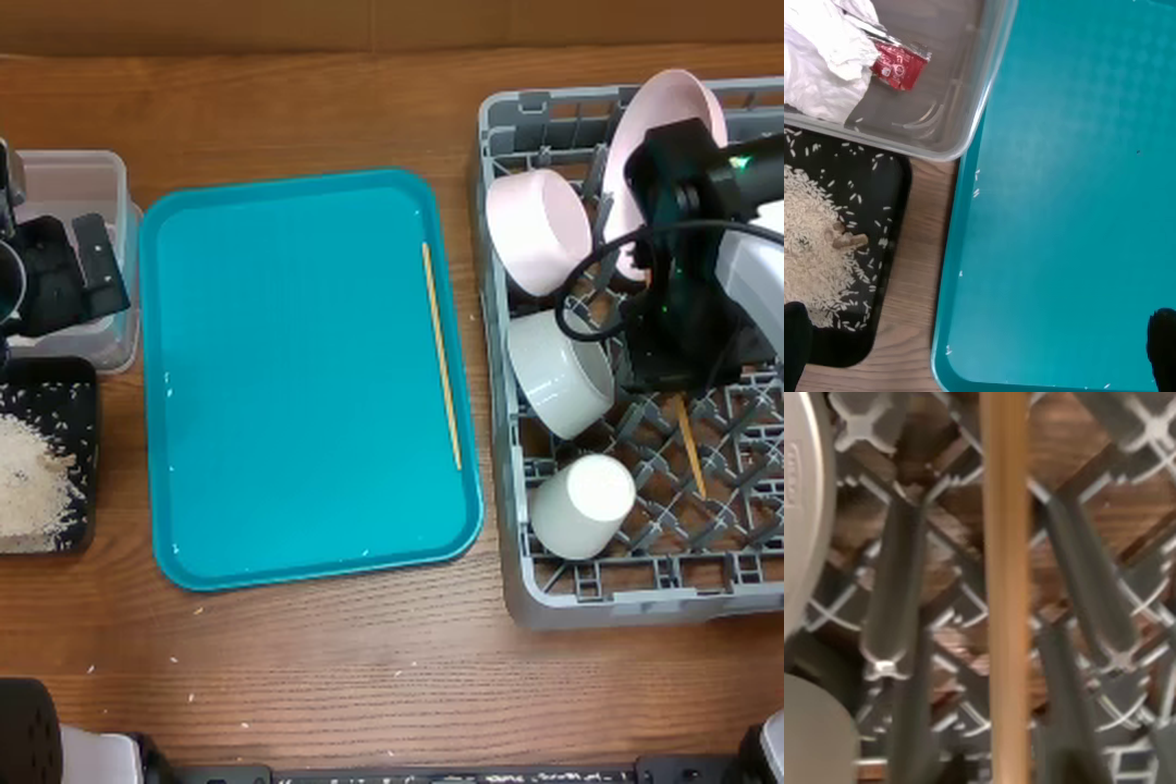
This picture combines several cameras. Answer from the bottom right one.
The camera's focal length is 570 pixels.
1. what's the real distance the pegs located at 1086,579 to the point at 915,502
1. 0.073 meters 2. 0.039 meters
1
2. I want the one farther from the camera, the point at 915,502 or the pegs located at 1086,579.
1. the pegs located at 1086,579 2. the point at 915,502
2
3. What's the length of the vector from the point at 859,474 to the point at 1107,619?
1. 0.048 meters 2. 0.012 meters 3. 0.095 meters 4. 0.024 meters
3
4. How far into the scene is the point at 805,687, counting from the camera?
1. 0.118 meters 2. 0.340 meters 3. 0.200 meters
3
